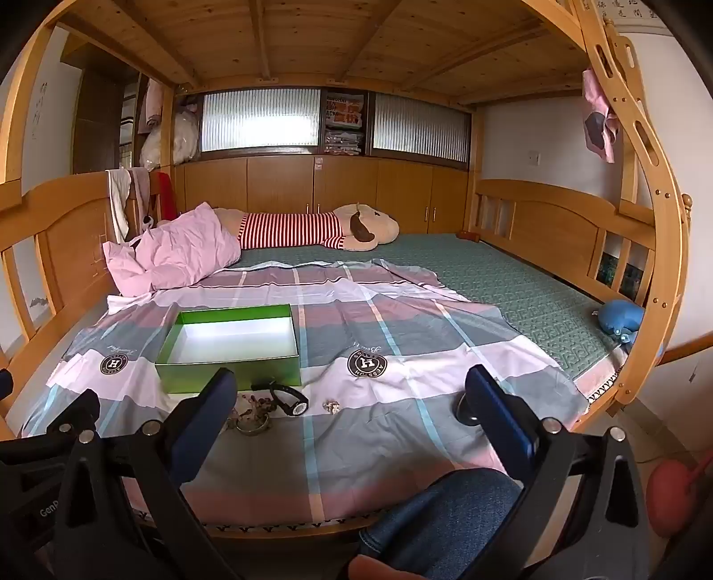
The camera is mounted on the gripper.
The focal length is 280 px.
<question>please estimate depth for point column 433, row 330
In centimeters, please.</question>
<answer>66.0</answer>
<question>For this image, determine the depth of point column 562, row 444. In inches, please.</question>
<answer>2.1</answer>
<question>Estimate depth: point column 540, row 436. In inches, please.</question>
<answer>2.4</answer>
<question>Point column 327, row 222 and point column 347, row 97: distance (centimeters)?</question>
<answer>97.2</answer>
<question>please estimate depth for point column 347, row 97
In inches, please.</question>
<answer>59.7</answer>
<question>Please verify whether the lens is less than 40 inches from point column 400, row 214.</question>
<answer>nope</answer>
